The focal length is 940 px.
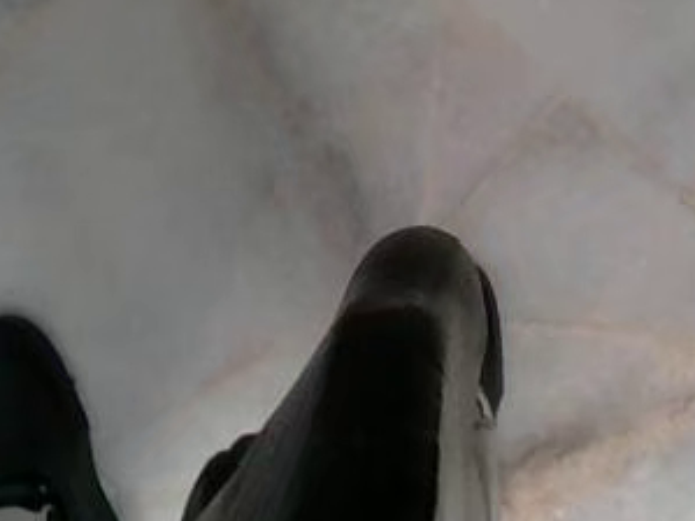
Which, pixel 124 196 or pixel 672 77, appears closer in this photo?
pixel 672 77

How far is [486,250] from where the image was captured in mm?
625

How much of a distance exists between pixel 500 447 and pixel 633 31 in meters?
0.29

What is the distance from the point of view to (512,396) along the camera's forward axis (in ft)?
2.05

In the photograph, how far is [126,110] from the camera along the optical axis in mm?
666

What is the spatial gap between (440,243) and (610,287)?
0.55m

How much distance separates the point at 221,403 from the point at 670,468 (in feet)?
1.00

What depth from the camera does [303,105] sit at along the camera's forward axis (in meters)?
0.64

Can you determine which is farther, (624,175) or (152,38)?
(152,38)

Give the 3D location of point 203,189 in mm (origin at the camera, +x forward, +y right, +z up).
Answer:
(658, -95, 49)

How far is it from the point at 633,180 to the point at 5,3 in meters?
0.45

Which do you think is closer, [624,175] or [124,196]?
[624,175]

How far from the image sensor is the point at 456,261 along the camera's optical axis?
3.53 inches

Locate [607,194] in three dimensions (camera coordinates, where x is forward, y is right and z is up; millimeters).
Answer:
(609, 175, 44)

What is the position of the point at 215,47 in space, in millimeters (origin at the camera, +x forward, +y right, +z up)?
(654, -89, 147)

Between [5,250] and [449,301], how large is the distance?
64.6 centimetres

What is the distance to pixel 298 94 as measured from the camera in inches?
25.38

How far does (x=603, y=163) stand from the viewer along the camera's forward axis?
0.61 m

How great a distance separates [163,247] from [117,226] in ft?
0.12

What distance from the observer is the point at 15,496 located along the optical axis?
612 millimetres

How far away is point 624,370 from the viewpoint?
0.61 m
